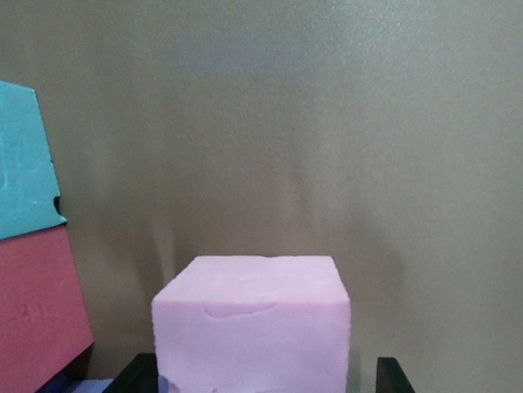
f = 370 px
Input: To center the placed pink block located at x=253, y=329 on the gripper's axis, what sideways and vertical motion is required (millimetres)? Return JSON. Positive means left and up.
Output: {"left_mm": 1, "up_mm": 39}
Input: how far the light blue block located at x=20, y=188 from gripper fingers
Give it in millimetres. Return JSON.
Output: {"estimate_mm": 127}
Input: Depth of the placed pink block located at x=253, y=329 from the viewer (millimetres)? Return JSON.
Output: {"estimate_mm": 110}
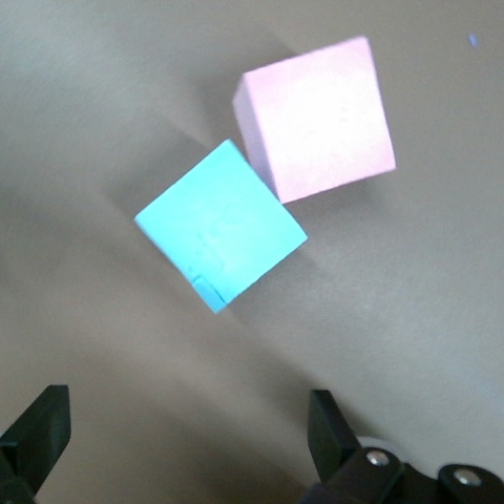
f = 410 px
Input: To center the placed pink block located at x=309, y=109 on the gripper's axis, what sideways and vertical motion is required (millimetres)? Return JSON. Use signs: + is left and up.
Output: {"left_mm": -54, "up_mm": 128}
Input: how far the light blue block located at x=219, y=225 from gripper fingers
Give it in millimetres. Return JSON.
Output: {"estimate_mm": 84}
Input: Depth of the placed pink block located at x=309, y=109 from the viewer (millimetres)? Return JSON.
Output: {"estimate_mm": 190}
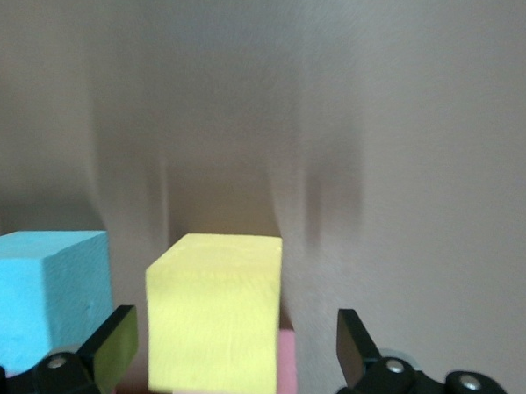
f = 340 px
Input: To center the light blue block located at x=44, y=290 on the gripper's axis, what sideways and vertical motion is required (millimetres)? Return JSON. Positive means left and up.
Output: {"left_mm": 92, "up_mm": 18}
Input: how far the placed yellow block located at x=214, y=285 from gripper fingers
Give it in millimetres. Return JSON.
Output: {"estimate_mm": 40}
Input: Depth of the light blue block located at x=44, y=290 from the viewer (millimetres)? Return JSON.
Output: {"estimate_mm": 161}
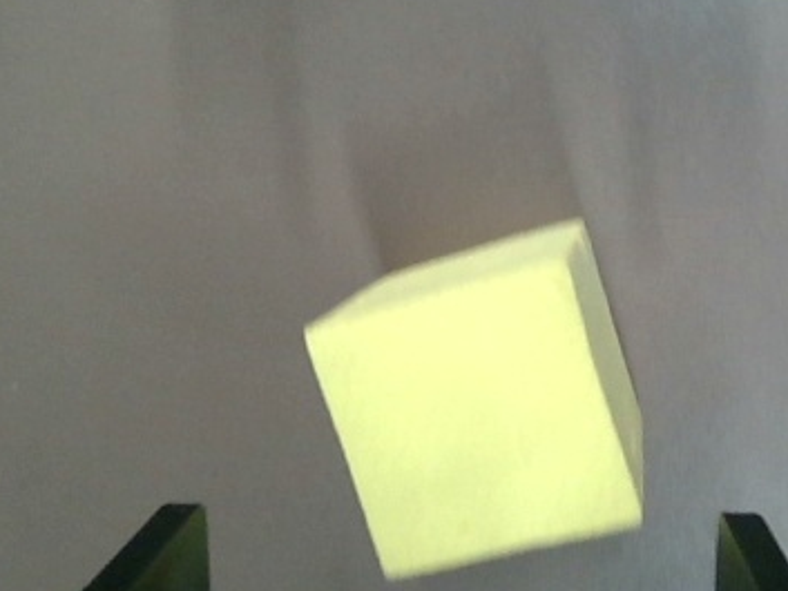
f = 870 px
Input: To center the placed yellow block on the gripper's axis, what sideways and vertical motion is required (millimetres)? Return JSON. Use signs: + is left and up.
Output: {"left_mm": -1, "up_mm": 29}
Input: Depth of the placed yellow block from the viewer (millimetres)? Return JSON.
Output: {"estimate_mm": 184}
